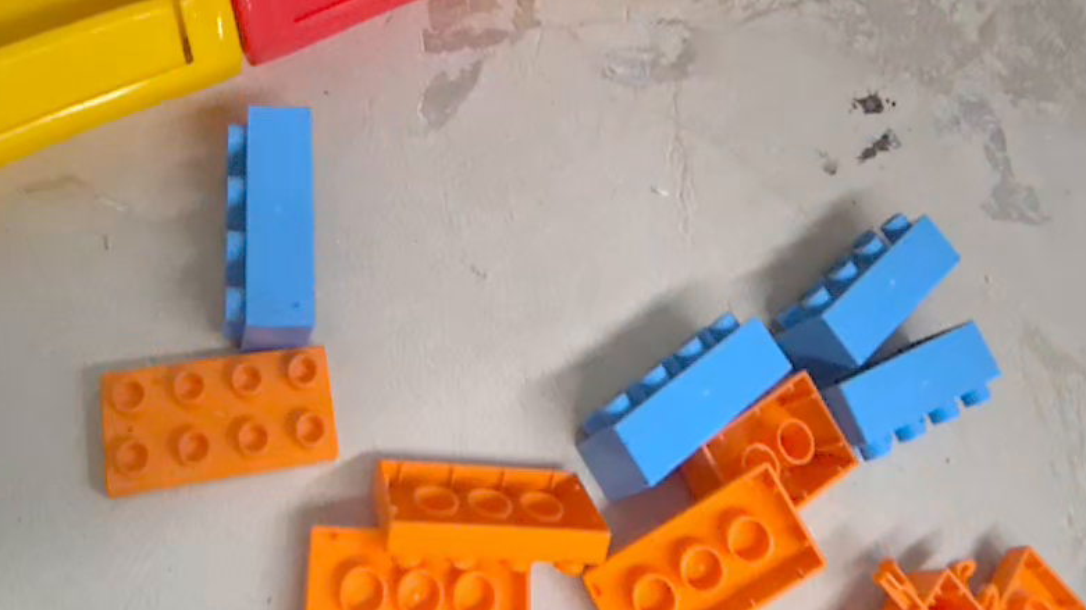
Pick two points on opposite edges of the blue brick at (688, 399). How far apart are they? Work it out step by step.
Real size: about 7.0 cm
Endpoints: (592, 474), (771, 337)
Size in pixels = sqrt((771 - 592)^2 + (474 - 337)^2) = 225 px
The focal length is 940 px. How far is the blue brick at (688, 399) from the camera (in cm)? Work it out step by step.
Depth = focal length * real size / size in pixels = 940 * 7.0 / 225 = 29.2 cm
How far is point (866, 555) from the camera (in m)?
0.316
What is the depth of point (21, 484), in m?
0.257
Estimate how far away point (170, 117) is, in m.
0.306
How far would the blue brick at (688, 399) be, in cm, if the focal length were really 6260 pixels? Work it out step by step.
Depth = focal length * real size / size in pixels = 6260 * 7.0 / 225 = 194.8 cm
